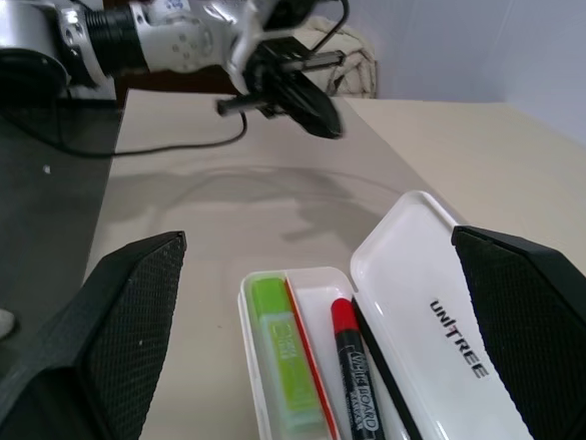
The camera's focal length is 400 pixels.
How far back from the lens is point <176, 59>, in cm? No need to be exact.
Answer: Around 34 cm.
So is point <303, 182> further from the camera than 90 cm, would you say?
Answer: No
Tell me the distance from the viewpoint to point <336, 314>. Use cm. No need to be exact.
Answer: About 30 cm from the camera.
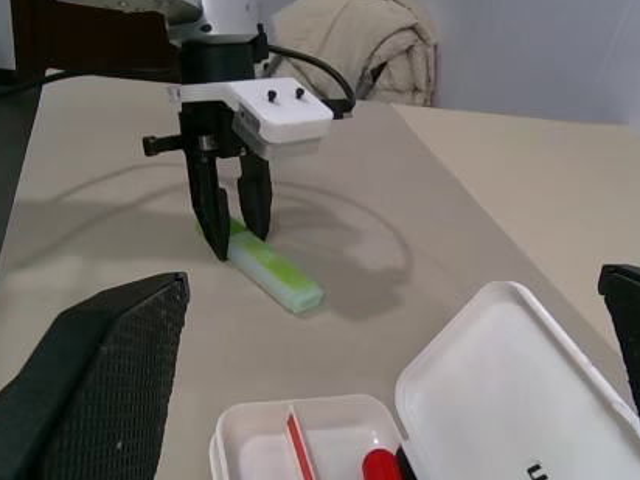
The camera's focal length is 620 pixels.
How far back from the lens is point <34, 367>, in cm? No need to be exact.
Answer: Around 7 cm.
So is point <281, 386> further from the camera than 45 cm, would you say?
Answer: No
Tell me the distance from the viewpoint to point <53, 395>. Use cm. No need to be exact.
Answer: About 6 cm from the camera.
